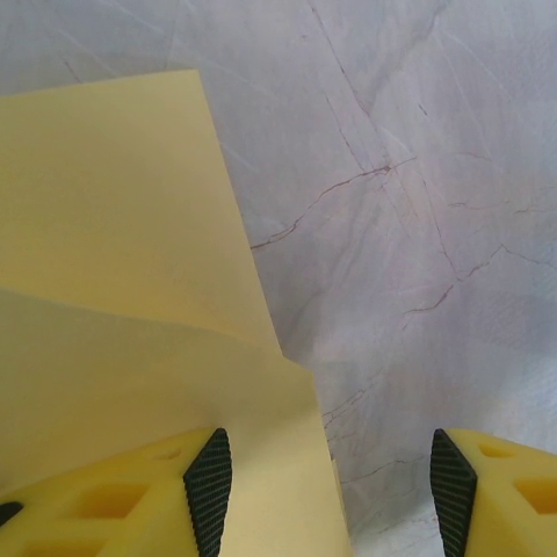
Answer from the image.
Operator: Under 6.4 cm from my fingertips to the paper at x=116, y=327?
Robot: Yes
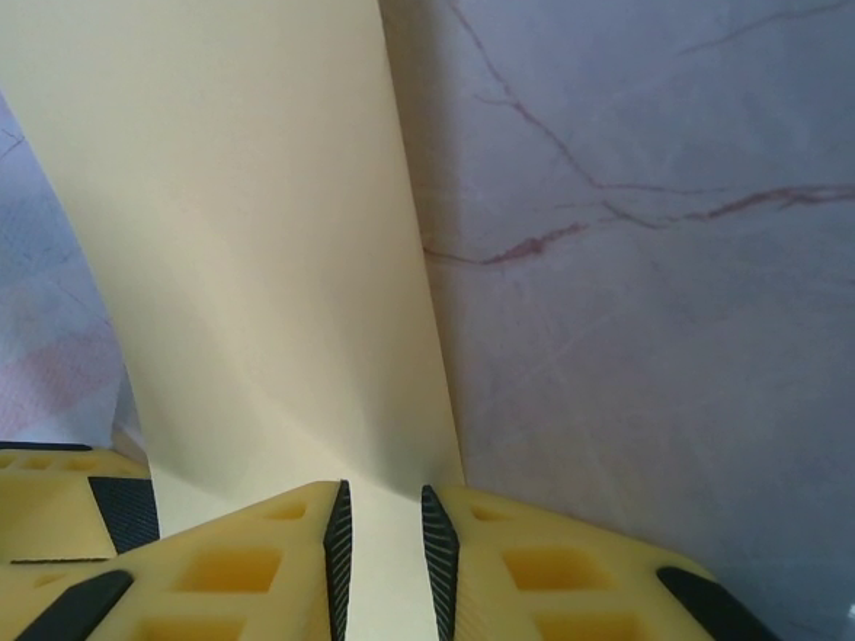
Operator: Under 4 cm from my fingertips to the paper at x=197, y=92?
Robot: No
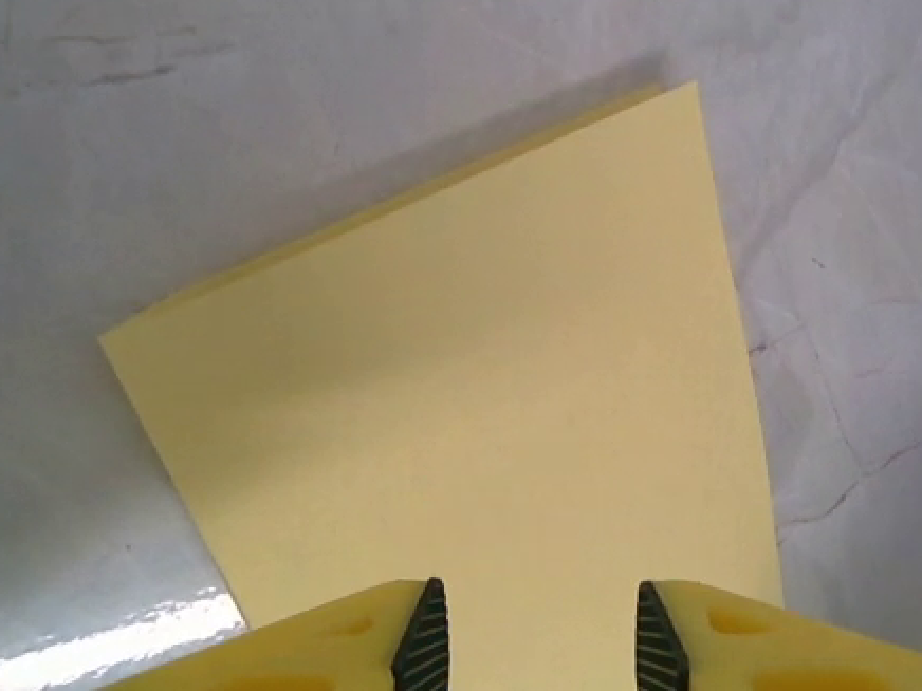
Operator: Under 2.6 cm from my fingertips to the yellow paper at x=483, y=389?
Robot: No
